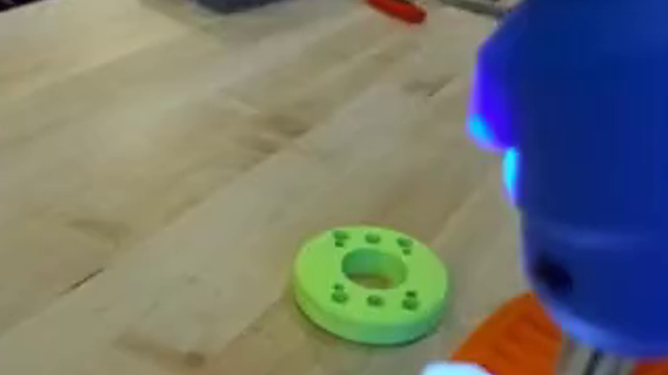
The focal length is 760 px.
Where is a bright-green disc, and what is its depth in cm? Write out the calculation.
Pixel: (371, 288)
Opposite edges: (292, 284), (449, 284)
Span in pixels = 449 - 292 = 157 px
Actual span ~ 8.8 cm
Distance from the camera = focal length * actual span / span in pixels = 760 * 8.8 / 157 = 42.6 cm
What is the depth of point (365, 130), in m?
0.60
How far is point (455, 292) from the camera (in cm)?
46.0
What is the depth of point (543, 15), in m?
0.09
